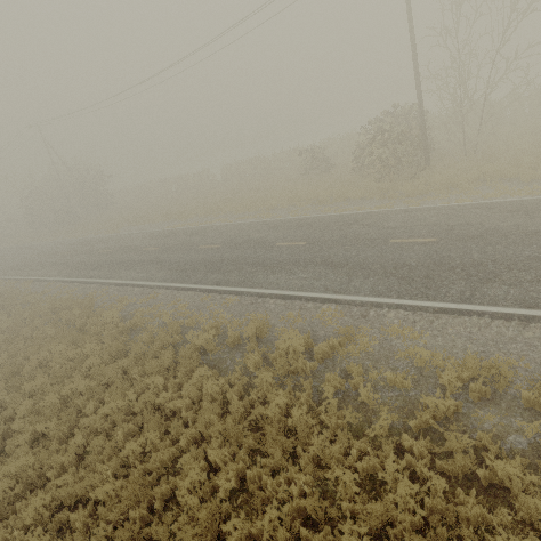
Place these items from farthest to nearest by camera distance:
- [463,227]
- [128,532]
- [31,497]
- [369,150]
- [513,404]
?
[369,150]
[463,227]
[31,497]
[513,404]
[128,532]

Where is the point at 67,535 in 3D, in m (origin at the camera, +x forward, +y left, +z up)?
(6.86, 3.85, -4.99)

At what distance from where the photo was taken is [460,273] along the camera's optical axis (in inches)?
426

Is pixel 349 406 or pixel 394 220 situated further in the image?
pixel 394 220

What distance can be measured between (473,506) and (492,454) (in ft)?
2.57

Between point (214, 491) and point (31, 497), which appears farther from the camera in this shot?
point (31, 497)

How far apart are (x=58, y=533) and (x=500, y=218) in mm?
14989

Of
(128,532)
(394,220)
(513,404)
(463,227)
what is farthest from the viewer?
(394,220)

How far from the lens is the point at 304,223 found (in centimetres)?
1831

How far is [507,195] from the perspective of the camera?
1522cm

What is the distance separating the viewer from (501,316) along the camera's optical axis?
358 inches

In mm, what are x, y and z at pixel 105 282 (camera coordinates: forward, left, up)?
(18994, 8938, -622)

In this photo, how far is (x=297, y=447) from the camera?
24.0 ft

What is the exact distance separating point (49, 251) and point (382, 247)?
2861cm

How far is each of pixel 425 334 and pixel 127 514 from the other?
7446 millimetres

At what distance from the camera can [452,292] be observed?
33.4ft

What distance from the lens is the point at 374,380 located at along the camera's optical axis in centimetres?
844

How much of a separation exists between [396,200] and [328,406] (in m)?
13.1

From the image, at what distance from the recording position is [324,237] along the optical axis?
51.6ft

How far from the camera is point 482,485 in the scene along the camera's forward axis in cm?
626

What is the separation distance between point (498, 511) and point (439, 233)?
9.23 meters

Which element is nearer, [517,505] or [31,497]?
[517,505]
